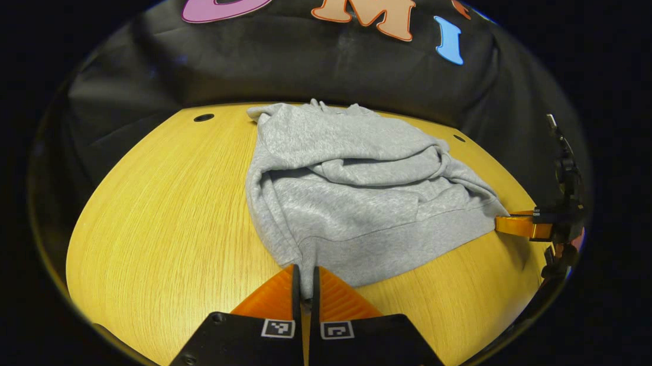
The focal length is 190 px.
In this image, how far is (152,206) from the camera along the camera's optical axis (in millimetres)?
149

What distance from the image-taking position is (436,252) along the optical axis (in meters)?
0.164

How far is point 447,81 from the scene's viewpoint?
0.503 meters

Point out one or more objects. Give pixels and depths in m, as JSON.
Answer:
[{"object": "grey sweatshirt", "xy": [345, 195], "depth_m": 0.182}, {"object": "yellow wooden table", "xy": [167, 224], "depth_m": 0.139}]

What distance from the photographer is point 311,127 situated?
26.6 centimetres

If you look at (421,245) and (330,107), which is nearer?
(421,245)

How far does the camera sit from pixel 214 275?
116 millimetres

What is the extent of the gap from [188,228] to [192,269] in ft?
0.165

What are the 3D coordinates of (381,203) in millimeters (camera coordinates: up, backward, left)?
(-23, -183, -56)

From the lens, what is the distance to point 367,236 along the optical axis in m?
0.165

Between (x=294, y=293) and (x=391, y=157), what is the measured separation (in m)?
0.239

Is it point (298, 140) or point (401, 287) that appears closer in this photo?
point (401, 287)

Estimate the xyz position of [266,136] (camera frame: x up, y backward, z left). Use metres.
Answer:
(0.072, -0.239, 0.078)

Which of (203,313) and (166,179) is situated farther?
(166,179)

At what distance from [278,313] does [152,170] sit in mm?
289

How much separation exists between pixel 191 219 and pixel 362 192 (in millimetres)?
181

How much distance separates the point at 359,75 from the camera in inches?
18.62

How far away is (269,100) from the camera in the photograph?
48.3 cm
